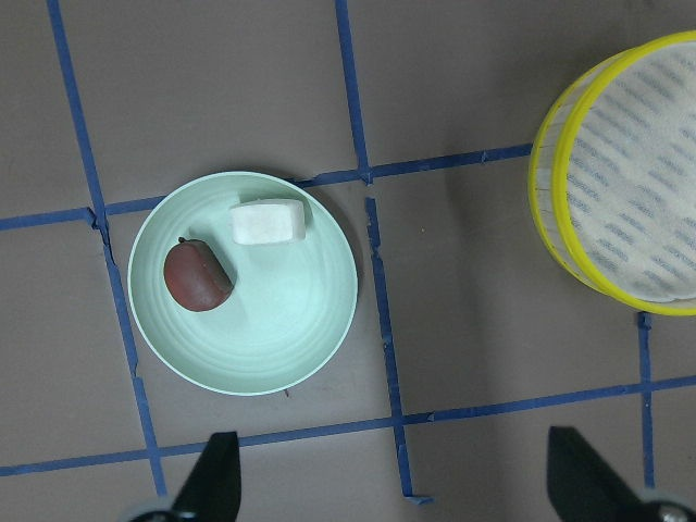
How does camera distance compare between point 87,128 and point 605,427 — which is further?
point 605,427

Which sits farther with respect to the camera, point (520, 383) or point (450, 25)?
point (520, 383)

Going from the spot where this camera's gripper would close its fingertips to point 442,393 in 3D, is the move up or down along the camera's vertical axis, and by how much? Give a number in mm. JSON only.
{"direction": "down", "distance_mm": 70}

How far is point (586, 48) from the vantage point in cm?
43.1

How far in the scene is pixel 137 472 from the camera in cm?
49.7

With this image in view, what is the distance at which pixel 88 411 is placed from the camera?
19.11 inches

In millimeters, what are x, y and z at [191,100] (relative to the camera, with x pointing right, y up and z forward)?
(-139, 138, 435)

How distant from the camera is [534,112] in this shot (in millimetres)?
440

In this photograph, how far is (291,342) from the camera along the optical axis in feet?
1.54

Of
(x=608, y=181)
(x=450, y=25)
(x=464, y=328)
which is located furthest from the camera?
(x=464, y=328)

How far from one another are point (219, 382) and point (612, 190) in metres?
0.37

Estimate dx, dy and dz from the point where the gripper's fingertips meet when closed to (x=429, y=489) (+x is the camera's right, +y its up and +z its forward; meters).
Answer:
(0.064, -0.171, 0.342)

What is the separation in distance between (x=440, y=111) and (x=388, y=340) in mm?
214

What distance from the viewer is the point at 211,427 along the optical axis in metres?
0.49

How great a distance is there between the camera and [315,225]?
0.45m

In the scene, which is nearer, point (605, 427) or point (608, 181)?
point (608, 181)

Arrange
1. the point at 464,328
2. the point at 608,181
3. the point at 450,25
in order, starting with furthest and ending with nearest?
the point at 464,328
the point at 450,25
the point at 608,181

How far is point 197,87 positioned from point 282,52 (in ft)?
0.26

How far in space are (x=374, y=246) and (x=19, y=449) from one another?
402 millimetres

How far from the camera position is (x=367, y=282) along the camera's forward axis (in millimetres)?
465

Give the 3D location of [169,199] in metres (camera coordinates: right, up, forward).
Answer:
(-0.158, 0.052, 0.433)

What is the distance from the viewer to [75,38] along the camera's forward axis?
1.398 ft

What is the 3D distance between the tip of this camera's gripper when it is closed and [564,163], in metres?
0.28

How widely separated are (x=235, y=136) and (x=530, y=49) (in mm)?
265

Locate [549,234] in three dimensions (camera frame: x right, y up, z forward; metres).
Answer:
(0.155, 0.020, 0.397)

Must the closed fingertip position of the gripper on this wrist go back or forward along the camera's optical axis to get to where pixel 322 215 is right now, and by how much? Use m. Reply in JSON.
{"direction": "forward", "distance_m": 0.282}

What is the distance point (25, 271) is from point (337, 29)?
35.5 cm
